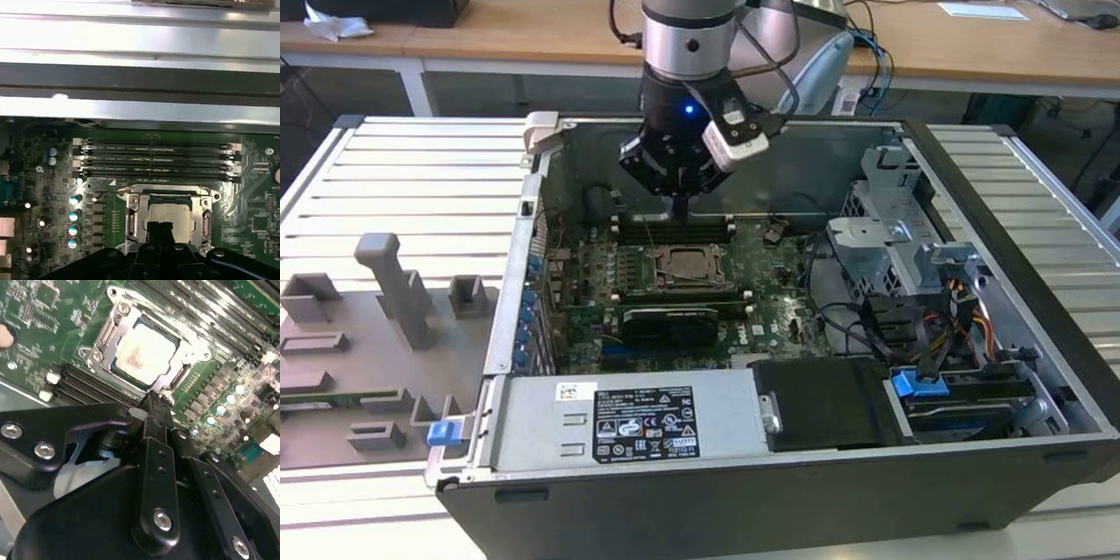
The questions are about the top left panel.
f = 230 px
| straight-line distance the spot at 64,140 to the cpu at pixel 169,211 | 124 mm |
| real distance the spot at 58,263 to the spot at 62,262 | 5 mm |
| viewer distance to the cpu at pixel 169,211 | 219 mm |
| the spot at 158,154 camera depth | 227 mm |
| front-most of the spot at 69,107, the spot at 58,263 | The spot at 69,107 |
| the spot at 183,103 depth (from camera) | 81 mm |
